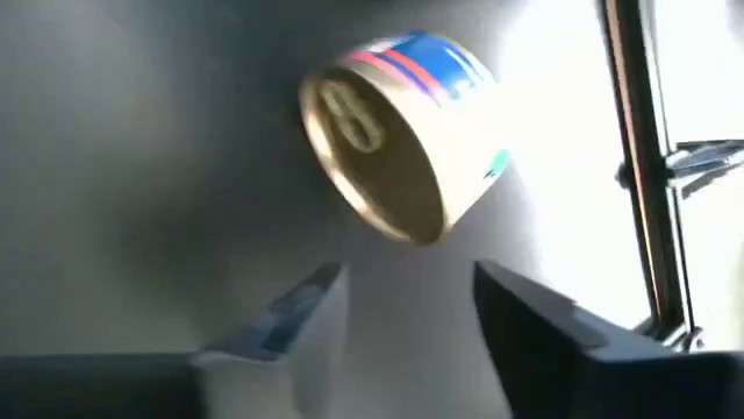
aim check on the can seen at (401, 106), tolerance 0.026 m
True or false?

False.

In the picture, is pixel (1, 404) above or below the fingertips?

Below.

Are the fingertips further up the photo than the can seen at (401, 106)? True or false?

False.

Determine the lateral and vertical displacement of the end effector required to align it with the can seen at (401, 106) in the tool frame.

Left: 0.002 m and up: 0.044 m.

